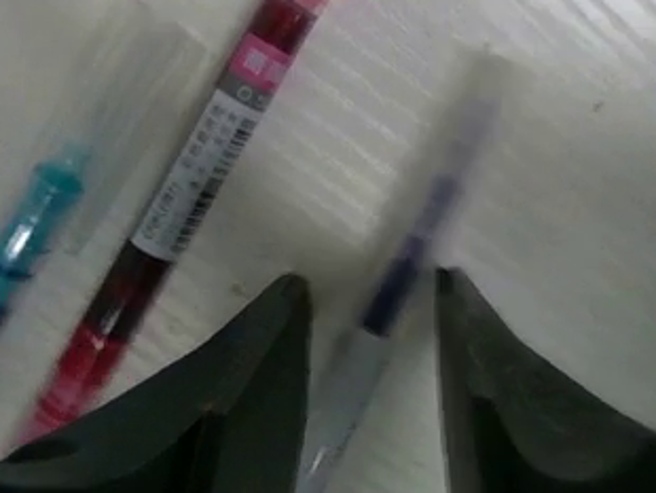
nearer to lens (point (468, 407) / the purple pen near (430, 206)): Point (468, 407).
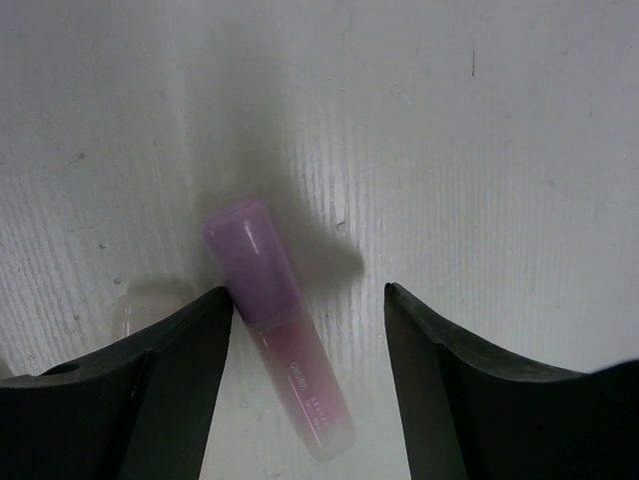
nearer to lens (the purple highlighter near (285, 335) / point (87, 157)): Point (87, 157).
